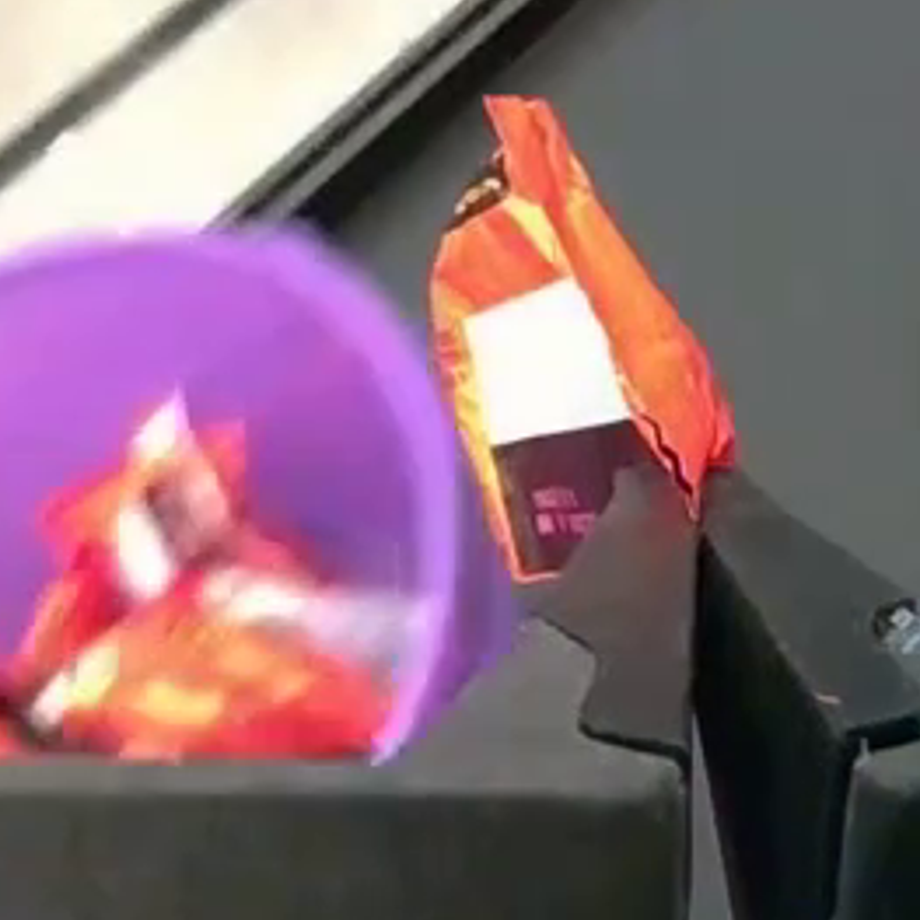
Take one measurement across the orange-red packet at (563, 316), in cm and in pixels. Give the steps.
True size ≈ 2.4 cm
Endpoints: (441, 372), (648, 279)
Size in pixels = √((648 − 441)² + (372 − 279)²) = 227 px
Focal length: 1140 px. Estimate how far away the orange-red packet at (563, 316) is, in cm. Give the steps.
Distance = focal length × true size / size in pixels = 1140 × 2.4 / 227 = 12.1 cm
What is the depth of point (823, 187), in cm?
34.9
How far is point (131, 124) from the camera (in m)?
1.573
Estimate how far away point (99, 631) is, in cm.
25.3
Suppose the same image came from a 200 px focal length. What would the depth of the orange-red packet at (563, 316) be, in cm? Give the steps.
Distance = focal length × true size / size in pixels = 200 × 2.4 / 227 = 2.1 cm
